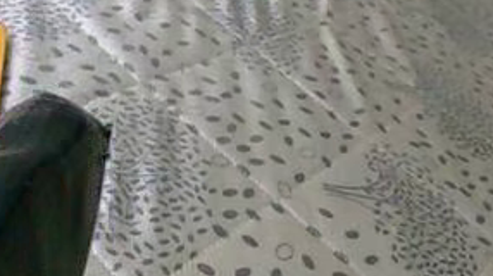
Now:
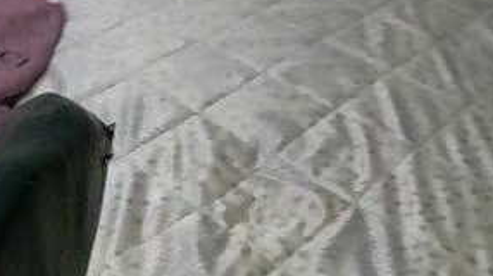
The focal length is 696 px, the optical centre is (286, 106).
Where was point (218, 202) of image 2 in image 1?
out of view
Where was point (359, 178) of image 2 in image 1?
out of view
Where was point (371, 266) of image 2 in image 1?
out of view
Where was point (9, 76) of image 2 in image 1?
out of view
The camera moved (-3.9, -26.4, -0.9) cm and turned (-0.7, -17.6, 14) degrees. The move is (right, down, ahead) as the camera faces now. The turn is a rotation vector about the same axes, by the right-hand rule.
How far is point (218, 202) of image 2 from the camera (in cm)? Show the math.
Same point in image 1: out of view, so can't triangulate
Depth ≈ 60.5 cm
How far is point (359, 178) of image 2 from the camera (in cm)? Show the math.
Same point in image 1: out of view, so can't triangulate
Depth ≈ 63.6 cm
